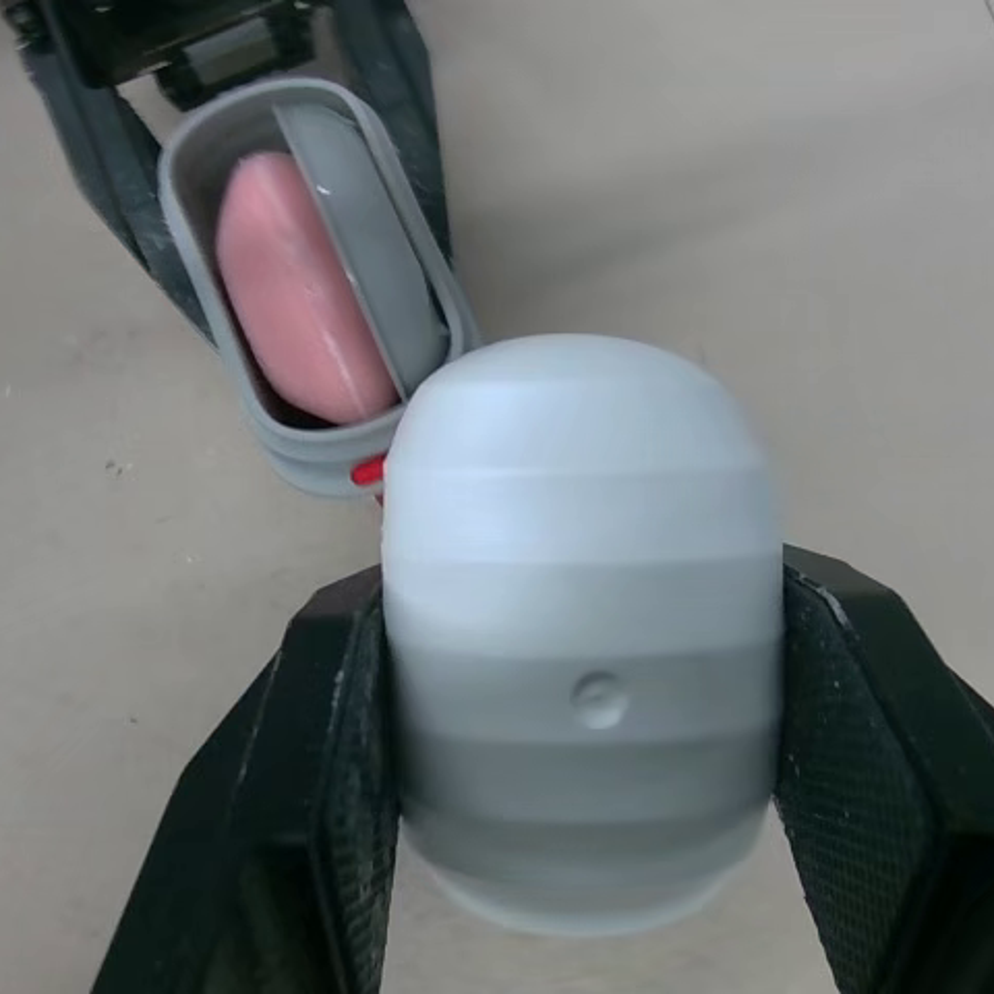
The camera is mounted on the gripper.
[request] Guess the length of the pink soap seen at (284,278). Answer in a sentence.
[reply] It's 47 millimetres long.
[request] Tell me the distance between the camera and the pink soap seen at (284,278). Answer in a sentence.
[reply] The pink soap seen at (284,278) sits about 126 millimetres away.
